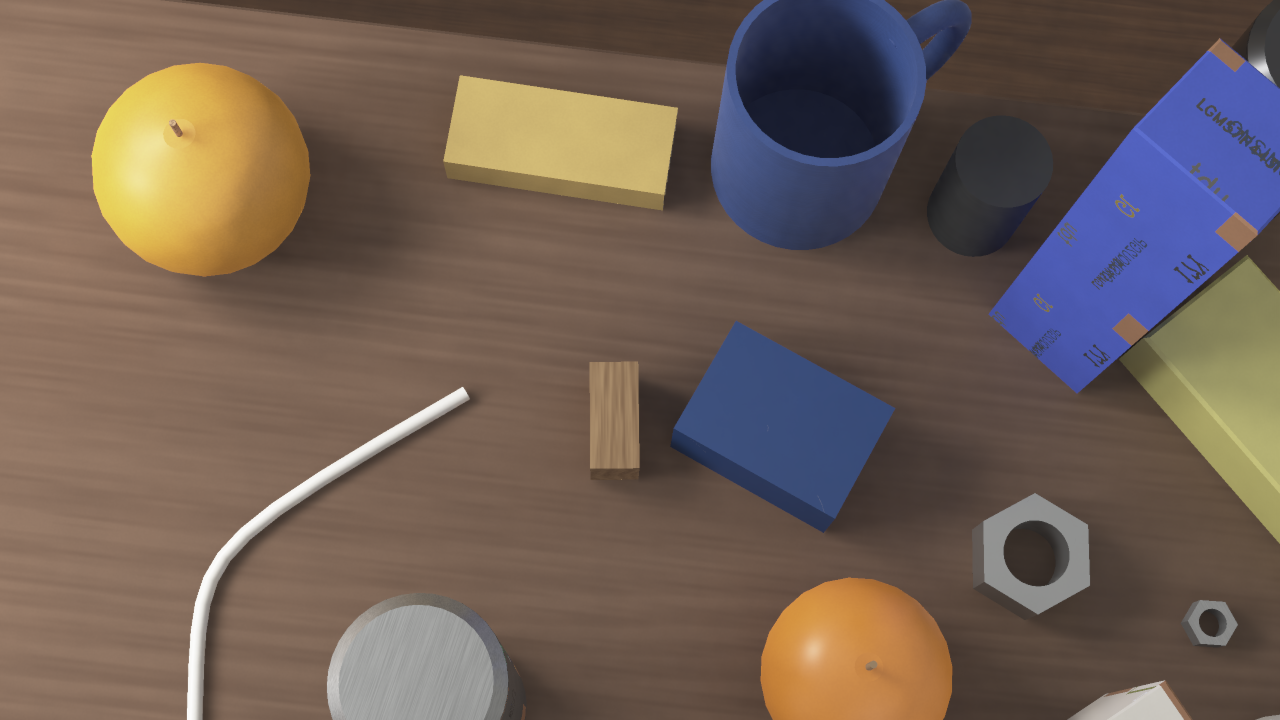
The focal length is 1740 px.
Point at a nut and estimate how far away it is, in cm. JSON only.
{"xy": [1062, 543], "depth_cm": 64.0}
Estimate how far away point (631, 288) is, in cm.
67.7
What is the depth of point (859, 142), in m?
0.689
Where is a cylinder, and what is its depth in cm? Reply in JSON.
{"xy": [989, 185], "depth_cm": 62.9}
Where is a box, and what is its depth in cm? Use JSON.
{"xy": [1153, 220], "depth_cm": 52.2}
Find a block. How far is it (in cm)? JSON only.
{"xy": [560, 142], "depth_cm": 67.2}
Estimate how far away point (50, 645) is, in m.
0.638
